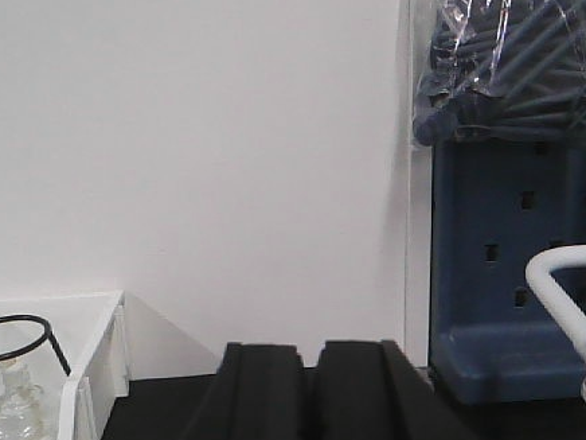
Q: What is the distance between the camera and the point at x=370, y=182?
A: Estimated at 27.9 inches.
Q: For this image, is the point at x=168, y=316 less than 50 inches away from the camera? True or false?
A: True.
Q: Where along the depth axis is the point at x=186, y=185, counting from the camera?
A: It's 27.5 inches away.
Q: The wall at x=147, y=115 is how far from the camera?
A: The camera is 26.6 inches from the wall at x=147, y=115.
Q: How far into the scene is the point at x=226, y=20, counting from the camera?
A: I'd estimate 25.6 inches.
